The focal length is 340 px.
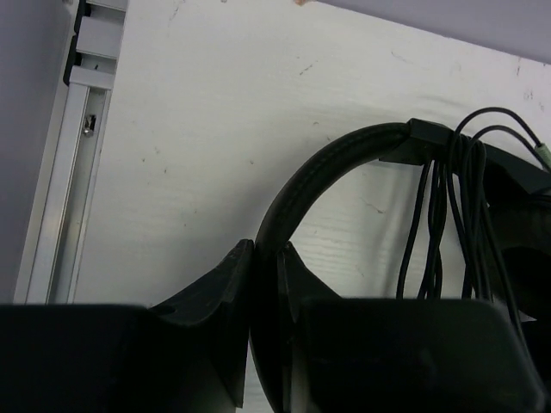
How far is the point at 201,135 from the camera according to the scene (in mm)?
177

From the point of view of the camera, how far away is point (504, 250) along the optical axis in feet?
0.555

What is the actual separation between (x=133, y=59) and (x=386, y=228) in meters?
0.165

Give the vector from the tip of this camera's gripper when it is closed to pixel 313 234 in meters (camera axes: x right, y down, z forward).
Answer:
(0.026, -0.004, 0.036)

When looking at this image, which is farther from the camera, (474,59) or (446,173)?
(474,59)

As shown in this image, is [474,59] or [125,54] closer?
[125,54]

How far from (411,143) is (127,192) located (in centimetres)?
14.0

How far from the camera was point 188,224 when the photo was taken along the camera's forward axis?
173 millimetres

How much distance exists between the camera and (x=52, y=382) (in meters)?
0.030

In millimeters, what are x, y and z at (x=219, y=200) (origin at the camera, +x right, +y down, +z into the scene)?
(-30, -6, 177)

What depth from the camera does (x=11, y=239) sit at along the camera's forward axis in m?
0.169

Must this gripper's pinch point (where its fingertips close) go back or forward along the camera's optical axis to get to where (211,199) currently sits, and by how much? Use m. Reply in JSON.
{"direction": "forward", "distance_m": 0.027}

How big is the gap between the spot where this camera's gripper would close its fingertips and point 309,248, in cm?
4.2

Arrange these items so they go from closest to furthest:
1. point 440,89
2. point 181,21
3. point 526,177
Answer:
point 526,177
point 181,21
point 440,89

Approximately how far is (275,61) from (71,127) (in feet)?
0.384

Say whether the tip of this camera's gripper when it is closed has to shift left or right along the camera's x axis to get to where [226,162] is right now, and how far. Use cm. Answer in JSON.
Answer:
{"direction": "left", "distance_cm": 2.1}

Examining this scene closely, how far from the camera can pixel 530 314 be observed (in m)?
0.166

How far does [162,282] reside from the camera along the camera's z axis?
169mm

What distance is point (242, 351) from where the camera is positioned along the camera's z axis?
10.8 cm

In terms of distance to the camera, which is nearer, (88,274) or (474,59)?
(88,274)

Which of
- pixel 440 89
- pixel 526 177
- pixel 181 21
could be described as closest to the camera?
pixel 526 177

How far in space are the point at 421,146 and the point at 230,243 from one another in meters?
0.105

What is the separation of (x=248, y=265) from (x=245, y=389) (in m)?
0.088

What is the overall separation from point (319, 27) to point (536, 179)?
0.456ft

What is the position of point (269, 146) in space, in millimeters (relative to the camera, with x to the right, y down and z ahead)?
(-4, -35, 184)

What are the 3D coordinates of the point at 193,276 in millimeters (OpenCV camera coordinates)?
(-43, 34, 172)

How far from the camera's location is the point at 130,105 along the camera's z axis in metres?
0.172
